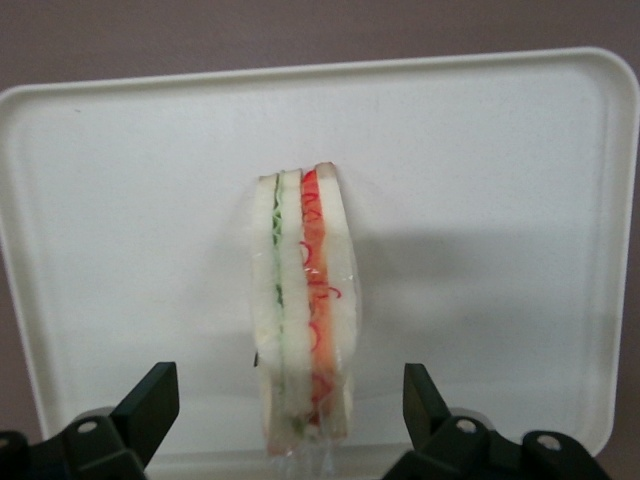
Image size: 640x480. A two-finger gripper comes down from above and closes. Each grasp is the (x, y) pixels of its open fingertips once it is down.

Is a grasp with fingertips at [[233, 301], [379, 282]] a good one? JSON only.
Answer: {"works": true}

